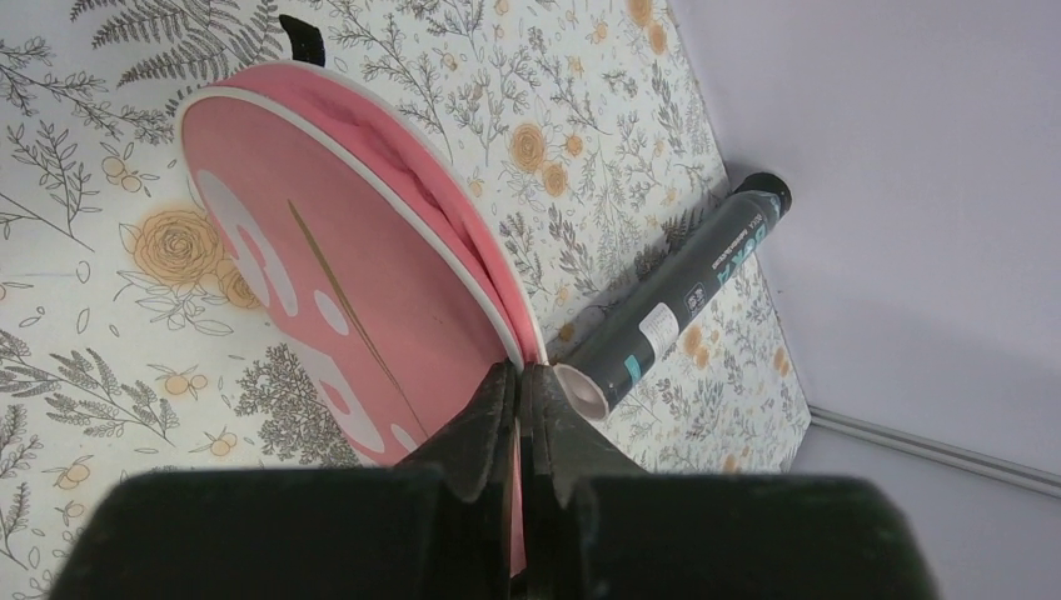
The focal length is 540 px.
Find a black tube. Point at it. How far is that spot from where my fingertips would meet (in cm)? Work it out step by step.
Where the fingertips would meet: at (525, 373), depth ≈ 14.9 cm
Black tube: at (606, 365), depth ≈ 47.8 cm
Forward = object depth − fingertip depth = 47.8 − 14.9 = 32.9 cm
Right of the fingertips ≈ 6.7 cm
Down from the fingertips ≈ 3.4 cm
Total distance = √(forward² + right² + down²) = √(32.9² + 6.7² + 3.4²) = 33.7 cm
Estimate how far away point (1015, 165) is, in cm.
49.9
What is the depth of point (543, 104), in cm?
45.2
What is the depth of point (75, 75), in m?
0.252
